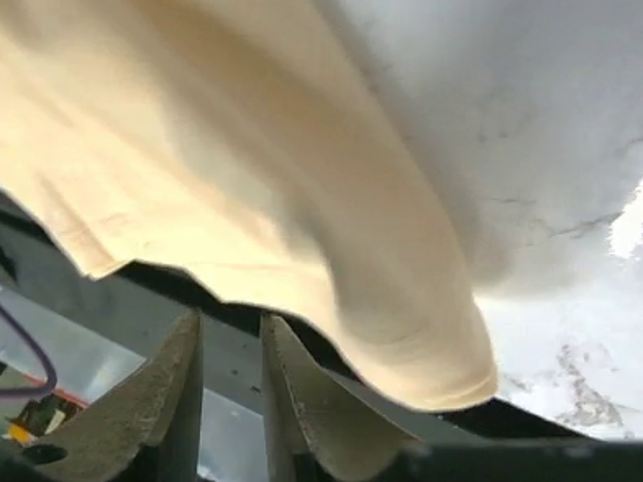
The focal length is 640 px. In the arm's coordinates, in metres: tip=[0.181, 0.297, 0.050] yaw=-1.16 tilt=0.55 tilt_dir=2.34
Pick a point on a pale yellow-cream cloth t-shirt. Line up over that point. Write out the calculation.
Pale yellow-cream cloth t-shirt: pixel (97, 15)
Where the gripper would land: (313, 192)
Gap right in the image: about -0.038 m
Gap up in the image: about 0.061 m
Image right, in the arm's axes = (cos(yaw), sin(yaw)) = (cos(-1.16), sin(-1.16)) = (0.399, -0.917)
Image up, in the arm's axes = (-sin(yaw), cos(yaw)) = (0.917, 0.399)
Move = gap right * image right + gap up * image up = -0.038 * (0.399, -0.917) + 0.061 * (0.917, 0.399) = (0.041, 0.059) m
Goal = tip + move = (0.181, 0.297) + (0.041, 0.059) = (0.222, 0.356) m
Length of the move = sqrt(0.041^2 + 0.059^2) = 0.072 m
Lined up before the move (within 0.02 m)? 0.072 >= 0.02, so no
